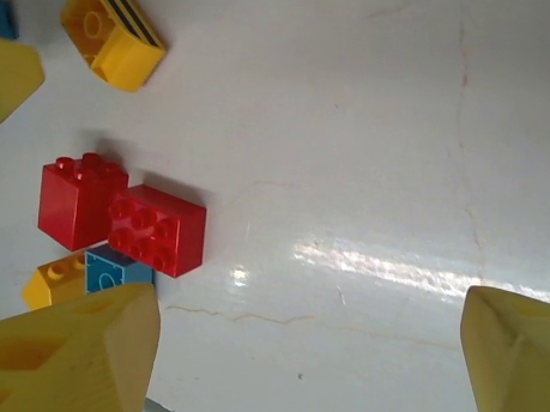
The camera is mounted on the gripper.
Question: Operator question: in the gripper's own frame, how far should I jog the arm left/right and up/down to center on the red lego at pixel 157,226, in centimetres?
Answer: left by 7.3 centimeters; down by 6.6 centimeters

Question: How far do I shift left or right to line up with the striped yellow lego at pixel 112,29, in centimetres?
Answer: left by 9.8 centimeters

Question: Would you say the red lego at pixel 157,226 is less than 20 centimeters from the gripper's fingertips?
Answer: yes

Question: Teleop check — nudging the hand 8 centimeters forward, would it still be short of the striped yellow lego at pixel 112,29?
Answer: yes

